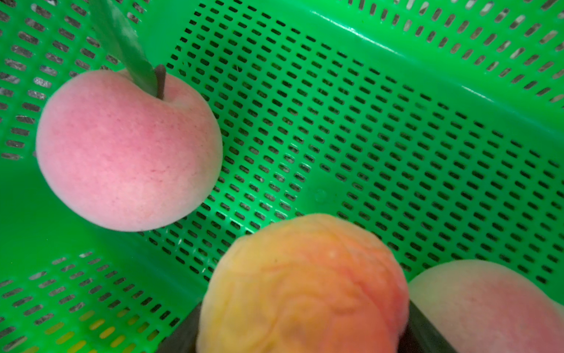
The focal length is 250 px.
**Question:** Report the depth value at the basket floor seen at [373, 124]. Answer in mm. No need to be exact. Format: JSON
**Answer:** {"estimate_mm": 150}

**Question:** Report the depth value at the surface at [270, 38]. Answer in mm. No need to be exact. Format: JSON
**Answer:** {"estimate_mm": 167}

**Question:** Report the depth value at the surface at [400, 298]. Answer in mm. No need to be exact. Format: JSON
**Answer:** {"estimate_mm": 71}

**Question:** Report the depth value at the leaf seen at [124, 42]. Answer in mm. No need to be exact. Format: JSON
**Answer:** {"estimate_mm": 117}

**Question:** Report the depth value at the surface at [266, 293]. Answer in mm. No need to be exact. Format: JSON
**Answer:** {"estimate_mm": 66}

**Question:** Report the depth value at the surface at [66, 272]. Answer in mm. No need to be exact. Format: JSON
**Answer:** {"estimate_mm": 156}

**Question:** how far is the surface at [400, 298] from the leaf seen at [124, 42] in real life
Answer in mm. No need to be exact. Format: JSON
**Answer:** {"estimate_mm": 146}

